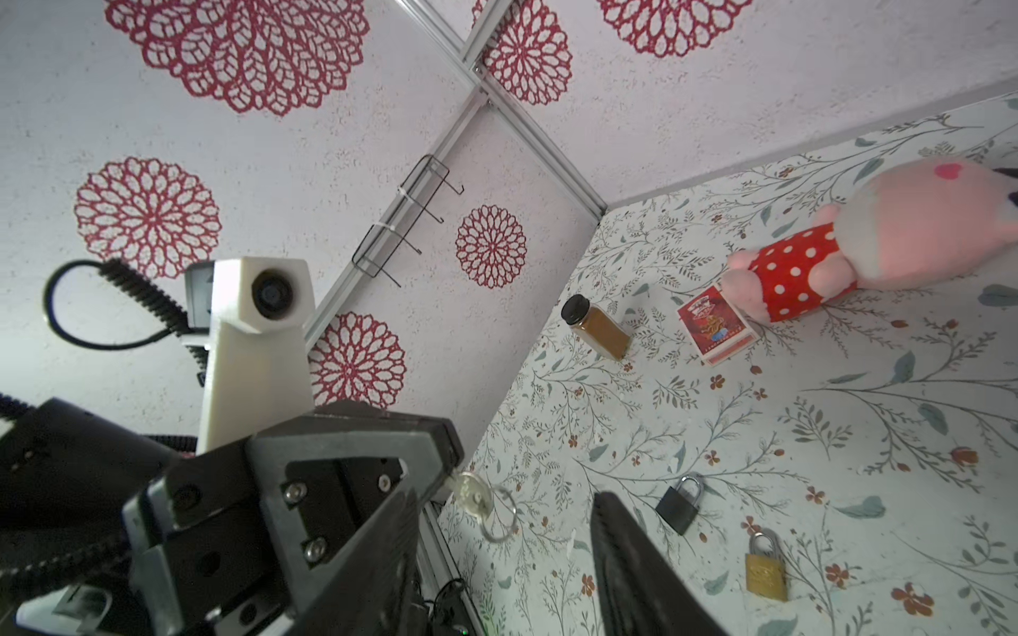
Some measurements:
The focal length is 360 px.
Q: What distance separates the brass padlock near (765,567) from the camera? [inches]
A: Approx. 10.8 inches.
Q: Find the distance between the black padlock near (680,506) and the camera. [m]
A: Approx. 0.344 metres.
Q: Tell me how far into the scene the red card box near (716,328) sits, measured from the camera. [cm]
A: Approx. 41.0 centimetres.
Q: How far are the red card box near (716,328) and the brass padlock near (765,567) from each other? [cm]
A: Approx. 21.9 centimetres.
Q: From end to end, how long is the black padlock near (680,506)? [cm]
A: Approx. 5.4 centimetres.
